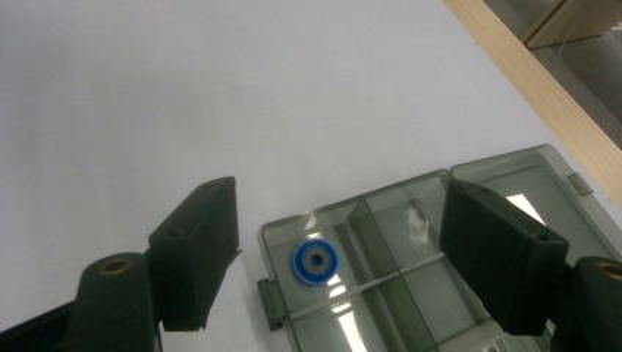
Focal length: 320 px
width of the small blue disc?
[A] 3 centimetres
[B] 5 centimetres
Answer: [A]
So how far away from us is the small blue disc in this picture?
[A] 21 centimetres
[B] 44 centimetres
Answer: [A]
